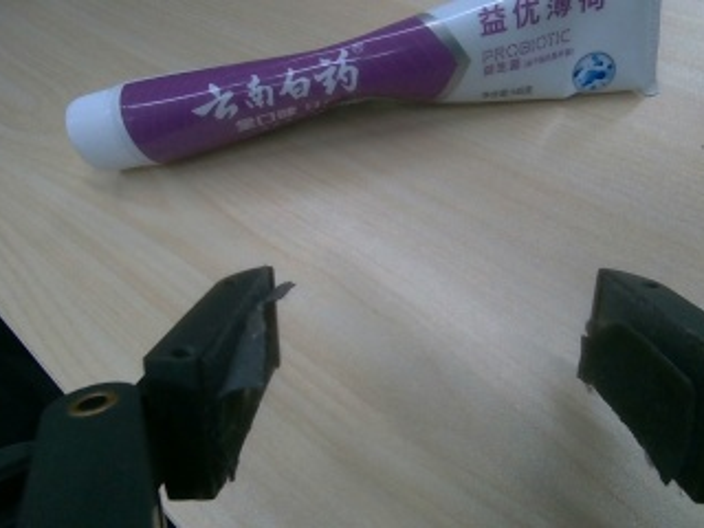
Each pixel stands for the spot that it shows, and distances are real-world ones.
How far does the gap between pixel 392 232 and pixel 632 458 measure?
88 millimetres

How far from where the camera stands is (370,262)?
14.7 cm

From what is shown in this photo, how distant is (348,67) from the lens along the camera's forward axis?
14.3cm

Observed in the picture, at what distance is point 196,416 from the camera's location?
66mm

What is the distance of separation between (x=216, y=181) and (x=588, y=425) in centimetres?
14.4

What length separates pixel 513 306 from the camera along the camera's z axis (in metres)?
0.130

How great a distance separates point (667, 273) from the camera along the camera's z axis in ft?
0.405

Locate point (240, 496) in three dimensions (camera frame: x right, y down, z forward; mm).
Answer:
(-28, 60, 125)

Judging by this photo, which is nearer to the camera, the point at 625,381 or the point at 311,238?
the point at 625,381

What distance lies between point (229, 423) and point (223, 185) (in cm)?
11.8

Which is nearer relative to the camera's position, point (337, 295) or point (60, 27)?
point (337, 295)

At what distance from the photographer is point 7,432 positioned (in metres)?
0.248

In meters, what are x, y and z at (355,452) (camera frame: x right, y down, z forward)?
(0.001, 0.048, 0.123)

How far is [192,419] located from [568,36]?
14.4cm

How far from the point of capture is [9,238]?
19.0 centimetres

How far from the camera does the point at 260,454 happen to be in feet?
0.422
